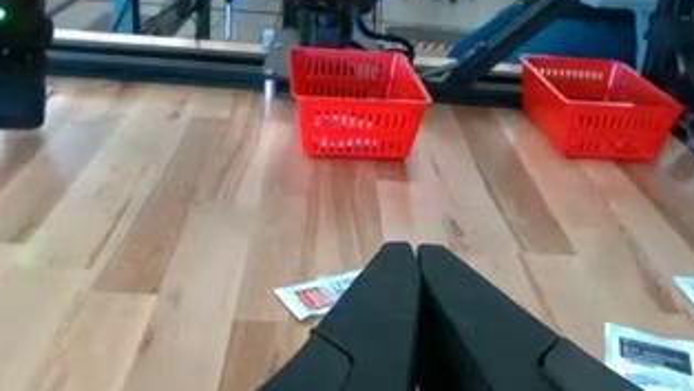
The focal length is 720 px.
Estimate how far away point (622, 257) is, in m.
0.492
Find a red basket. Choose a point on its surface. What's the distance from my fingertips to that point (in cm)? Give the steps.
Where the fingertips would meet: at (424, 288), depth ≈ 11.0 cm
Red basket: at (376, 107), depth ≈ 59.4 cm
Forward = object depth − fingertip depth = 59.4 − 11.0 = 48.4 cm
Right of the fingertips ≈ 0.5 cm
Down from the fingertips ≈ -6.5 cm
Total distance = √(forward² + right² + down²) = √(48.4² + 0.5² + (-6.5)²) = 48.8 cm
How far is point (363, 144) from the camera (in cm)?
60.9
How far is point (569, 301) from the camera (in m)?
0.435
